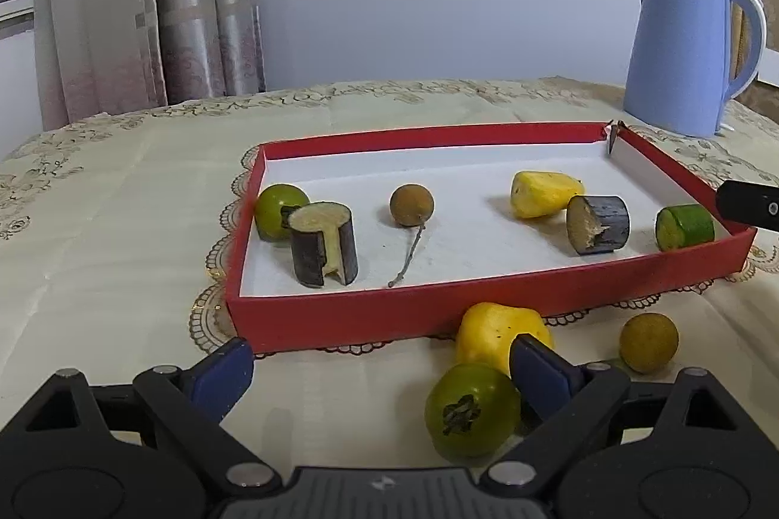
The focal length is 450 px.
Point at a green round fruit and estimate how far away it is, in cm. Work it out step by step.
Position in the image: (278, 196)
Endpoints: (261, 237), (292, 185)
Size in pixels = √((292 − 261)² + (237 − 185)²) = 61 px
Actual size ≈ 3.7 cm
Distance = focal length × actual size ÷ size in pixels = 450 × 3.7 ÷ 61 = 27.3 cm
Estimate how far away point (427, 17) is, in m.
1.08
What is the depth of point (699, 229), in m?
0.23
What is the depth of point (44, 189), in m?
0.36
